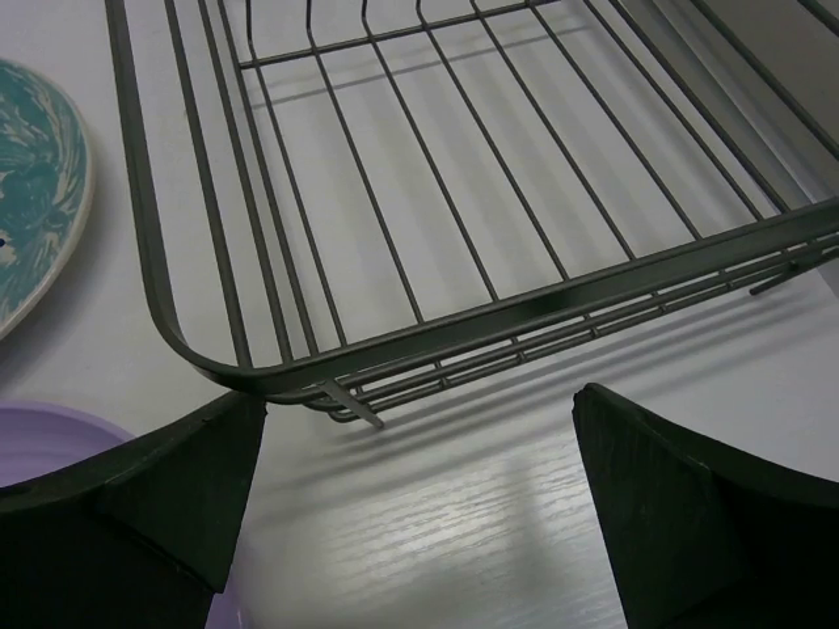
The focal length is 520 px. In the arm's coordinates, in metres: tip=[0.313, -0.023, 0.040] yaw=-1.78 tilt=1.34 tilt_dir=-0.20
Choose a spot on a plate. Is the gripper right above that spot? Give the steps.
Plate: pixel (45, 144)
Going straight down, the gripper lands at: (419, 395)
Offset right in the picture: about -0.177 m
Offset up in the picture: about 0.136 m
Picture right, in the arm's axes = (cos(yaw), sin(yaw)) = (cos(-1.78), sin(-1.78)) = (-0.208, -0.978)
Picture up, in the arm's axes = (-sin(yaw), cos(yaw)) = (0.978, -0.208)
Move = offset right * picture right + offset up * picture up = -0.177 * (-0.208, -0.978) + 0.136 * (0.978, -0.208) = (0.170, 0.145) m
New position = tip + move = (0.313, -0.023) + (0.170, 0.145) = (0.483, 0.122) m
Distance to move = sqrt(0.170^2 + 0.145^2) = 0.223 m
Lined up (within 0.02 m)? 0.223 >= 0.02, so no
